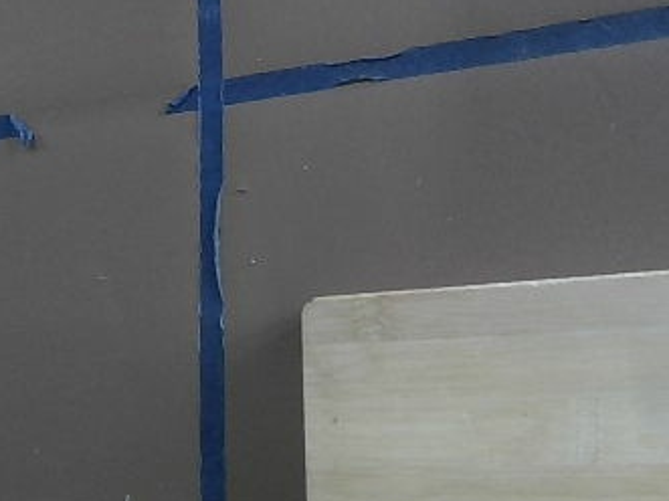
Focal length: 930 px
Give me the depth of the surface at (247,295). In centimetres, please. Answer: Around 33.1 centimetres.
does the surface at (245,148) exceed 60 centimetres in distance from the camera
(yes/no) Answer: No.
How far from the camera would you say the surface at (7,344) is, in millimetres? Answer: Around 367 millimetres.
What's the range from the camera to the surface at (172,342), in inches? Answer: Around 13.4 inches.
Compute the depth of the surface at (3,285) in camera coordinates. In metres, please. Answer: Around 0.372 metres.
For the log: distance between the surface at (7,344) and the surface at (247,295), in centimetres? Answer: Around 10.5 centimetres.
